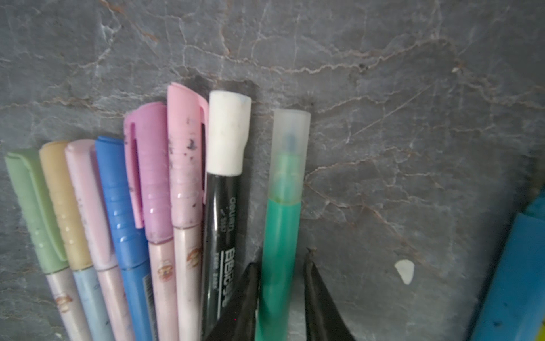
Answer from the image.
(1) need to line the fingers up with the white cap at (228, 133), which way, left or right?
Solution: Left.
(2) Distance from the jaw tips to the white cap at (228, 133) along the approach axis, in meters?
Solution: About 0.013 meters.
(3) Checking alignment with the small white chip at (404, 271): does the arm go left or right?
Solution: Right, judging by the image.
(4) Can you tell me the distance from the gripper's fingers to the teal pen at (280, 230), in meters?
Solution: Close to 0.028 meters.
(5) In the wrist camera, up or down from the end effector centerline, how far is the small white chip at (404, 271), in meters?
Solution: About 0.002 meters up.
